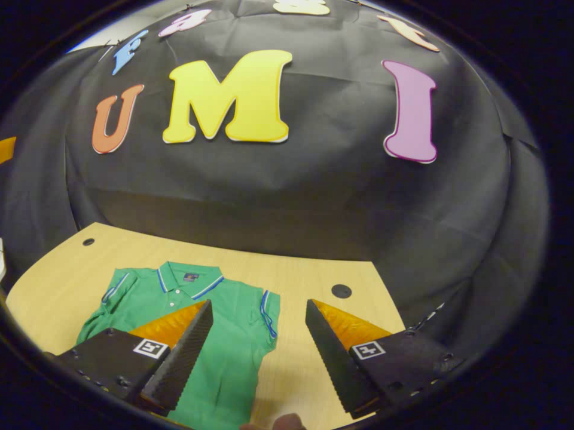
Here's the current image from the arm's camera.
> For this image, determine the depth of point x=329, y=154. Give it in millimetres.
around 381 mm
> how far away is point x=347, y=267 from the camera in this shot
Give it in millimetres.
around 520 mm
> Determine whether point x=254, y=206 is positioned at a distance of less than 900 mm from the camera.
yes
